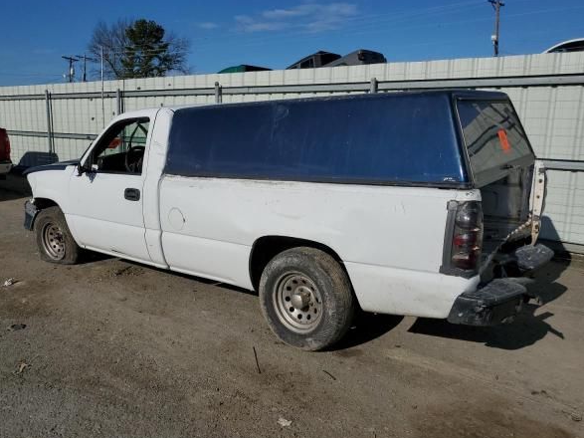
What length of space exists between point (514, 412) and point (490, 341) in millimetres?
1118

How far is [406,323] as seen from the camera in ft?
15.6

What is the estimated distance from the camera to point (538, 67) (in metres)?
6.99

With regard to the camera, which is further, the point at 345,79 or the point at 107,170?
the point at 345,79

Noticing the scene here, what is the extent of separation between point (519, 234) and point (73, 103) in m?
13.0

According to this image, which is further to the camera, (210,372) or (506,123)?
(506,123)

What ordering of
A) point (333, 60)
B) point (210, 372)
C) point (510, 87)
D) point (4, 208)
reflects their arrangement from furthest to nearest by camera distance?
point (333, 60) → point (4, 208) → point (510, 87) → point (210, 372)

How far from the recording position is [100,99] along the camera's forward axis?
13.1 m

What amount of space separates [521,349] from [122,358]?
3342mm

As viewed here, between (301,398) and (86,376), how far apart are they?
1.62 metres

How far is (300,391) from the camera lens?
3.50 metres

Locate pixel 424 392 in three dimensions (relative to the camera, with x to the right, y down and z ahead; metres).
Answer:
(0.95, 1.24, 3.53)

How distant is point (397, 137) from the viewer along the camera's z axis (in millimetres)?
3517

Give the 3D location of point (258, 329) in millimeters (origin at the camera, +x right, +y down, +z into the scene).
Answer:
(-314, 1025, 4521)

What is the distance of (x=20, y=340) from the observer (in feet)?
13.8

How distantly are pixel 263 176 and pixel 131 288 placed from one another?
2.43 meters

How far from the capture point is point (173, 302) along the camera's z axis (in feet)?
17.0

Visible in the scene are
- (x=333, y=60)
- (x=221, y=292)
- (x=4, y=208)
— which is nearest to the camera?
(x=221, y=292)

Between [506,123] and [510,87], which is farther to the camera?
[510,87]

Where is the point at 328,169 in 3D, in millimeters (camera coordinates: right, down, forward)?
(286, -383, 3789)

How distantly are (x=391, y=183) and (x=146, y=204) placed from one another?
262cm

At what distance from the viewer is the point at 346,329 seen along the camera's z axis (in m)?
3.91

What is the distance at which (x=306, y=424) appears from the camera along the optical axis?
3112mm
